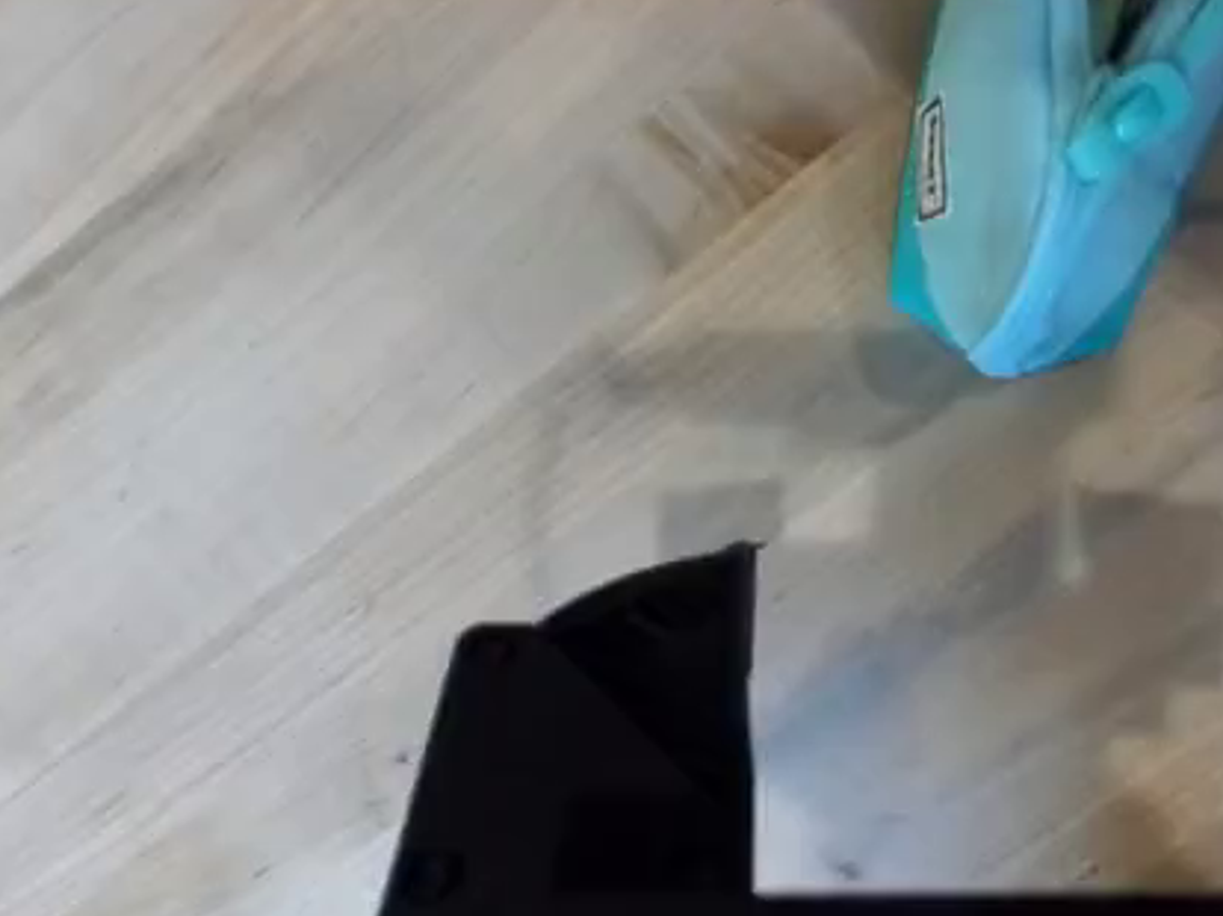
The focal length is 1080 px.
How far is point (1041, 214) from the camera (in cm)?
27.4
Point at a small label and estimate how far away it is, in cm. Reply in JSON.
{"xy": [934, 193], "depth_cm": 31.5}
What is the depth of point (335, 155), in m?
0.369
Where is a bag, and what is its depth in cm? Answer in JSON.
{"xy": [1067, 119], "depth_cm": 26.2}
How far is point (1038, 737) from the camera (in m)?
0.368
